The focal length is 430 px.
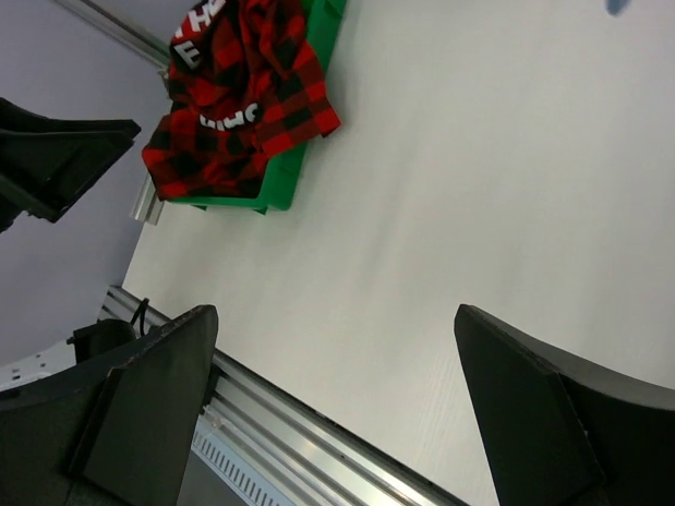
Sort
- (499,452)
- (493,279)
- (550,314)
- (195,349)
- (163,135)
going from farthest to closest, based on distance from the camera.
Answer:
(163,135)
(493,279)
(550,314)
(195,349)
(499,452)

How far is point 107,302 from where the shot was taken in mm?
851

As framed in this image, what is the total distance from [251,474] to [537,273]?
0.406 metres

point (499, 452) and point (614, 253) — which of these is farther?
point (614, 253)

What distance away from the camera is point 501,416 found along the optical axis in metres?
0.110

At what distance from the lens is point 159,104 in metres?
0.818

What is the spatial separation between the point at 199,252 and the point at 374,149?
0.347 meters

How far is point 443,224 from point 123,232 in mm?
669

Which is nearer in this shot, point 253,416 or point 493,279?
point 493,279

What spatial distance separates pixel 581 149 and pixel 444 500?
33.8cm

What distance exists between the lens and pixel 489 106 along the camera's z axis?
448mm

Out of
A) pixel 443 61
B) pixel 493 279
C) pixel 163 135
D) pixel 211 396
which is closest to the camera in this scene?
pixel 493 279

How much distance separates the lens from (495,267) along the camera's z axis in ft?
1.312

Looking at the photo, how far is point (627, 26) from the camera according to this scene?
0.385 meters

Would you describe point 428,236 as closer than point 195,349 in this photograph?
No

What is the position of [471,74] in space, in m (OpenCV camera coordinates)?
(0.148, -0.197, 0.471)

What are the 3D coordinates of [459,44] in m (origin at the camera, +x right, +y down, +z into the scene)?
(0.141, -0.241, 0.491)

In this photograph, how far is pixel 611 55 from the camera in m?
0.386

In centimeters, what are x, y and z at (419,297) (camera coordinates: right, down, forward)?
(8.4, 4.6, 44.1)

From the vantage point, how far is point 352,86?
0.581 metres

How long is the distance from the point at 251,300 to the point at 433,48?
40.0cm

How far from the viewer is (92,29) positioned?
703mm

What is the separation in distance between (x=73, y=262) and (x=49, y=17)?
40.7 cm
